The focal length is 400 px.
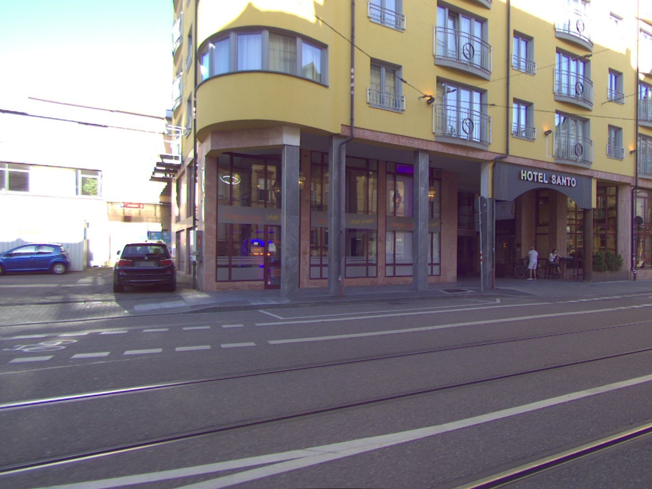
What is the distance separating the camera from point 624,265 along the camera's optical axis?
2058cm

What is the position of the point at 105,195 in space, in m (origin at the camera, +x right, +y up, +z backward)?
(-15.15, 3.23, -28.36)

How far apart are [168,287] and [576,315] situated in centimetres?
1220

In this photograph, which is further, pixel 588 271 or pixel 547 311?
pixel 588 271

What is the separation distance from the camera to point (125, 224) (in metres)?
28.9

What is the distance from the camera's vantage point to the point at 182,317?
933 centimetres

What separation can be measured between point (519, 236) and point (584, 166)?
4.92 meters

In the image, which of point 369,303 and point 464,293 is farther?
point 464,293

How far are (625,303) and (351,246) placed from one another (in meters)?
10.9

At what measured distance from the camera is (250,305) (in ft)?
36.1

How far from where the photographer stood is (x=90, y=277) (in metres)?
18.0

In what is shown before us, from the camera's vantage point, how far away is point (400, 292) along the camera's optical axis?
537 inches

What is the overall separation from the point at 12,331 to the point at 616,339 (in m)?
11.1

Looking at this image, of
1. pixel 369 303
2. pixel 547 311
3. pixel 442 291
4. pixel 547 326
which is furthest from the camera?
pixel 442 291

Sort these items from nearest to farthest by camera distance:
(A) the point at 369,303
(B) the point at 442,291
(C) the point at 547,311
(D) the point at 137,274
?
(C) the point at 547,311 → (A) the point at 369,303 → (D) the point at 137,274 → (B) the point at 442,291

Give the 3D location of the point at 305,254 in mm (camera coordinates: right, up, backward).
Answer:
(-764, -373, -15388)

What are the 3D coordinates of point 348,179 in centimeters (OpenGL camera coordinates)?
(111, 302, -1948)

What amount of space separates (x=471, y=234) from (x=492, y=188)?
382 inches

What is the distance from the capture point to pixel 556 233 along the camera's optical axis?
847 inches

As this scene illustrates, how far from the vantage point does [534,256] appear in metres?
20.7

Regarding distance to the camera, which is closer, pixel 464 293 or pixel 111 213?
pixel 464 293

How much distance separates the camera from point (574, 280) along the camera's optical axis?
18047 millimetres

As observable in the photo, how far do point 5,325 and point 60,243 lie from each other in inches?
587
